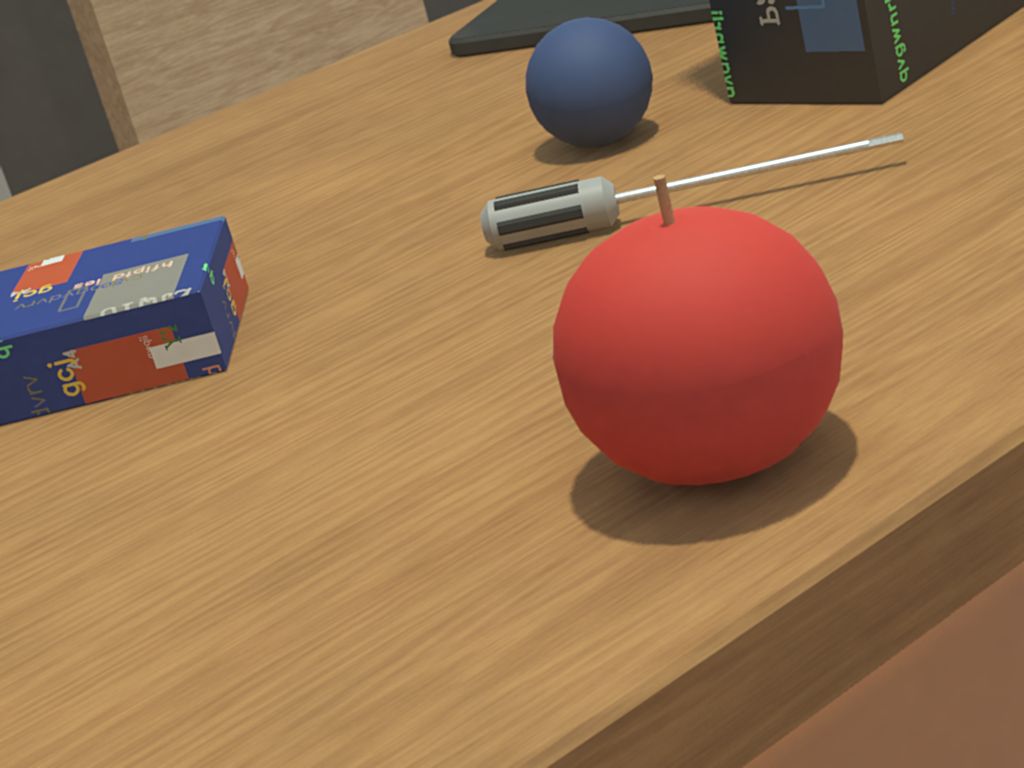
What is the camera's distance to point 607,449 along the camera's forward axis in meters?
0.382

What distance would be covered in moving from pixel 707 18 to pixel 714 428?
1.329ft

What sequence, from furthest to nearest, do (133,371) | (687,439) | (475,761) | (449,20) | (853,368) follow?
(449,20)
(133,371)
(853,368)
(687,439)
(475,761)

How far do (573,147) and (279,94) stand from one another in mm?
219

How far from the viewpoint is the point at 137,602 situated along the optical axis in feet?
1.343

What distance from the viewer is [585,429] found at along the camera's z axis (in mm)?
384

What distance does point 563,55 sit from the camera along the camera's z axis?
60.4 cm

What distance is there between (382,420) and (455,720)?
0.141 metres

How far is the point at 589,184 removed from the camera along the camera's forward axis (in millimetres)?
546

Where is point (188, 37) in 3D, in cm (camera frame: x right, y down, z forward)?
(-49.3, -52.8, 283.0)

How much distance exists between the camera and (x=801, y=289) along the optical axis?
0.370m

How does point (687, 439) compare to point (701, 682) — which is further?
point (687, 439)

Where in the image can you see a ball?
(589, 82)

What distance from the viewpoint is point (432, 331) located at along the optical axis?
513 millimetres

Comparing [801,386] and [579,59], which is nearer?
[801,386]

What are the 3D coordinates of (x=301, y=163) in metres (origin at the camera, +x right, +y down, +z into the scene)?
(-0.079, -0.083, 0.701)

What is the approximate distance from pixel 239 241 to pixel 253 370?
0.401 ft

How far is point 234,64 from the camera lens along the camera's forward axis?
288.5 centimetres
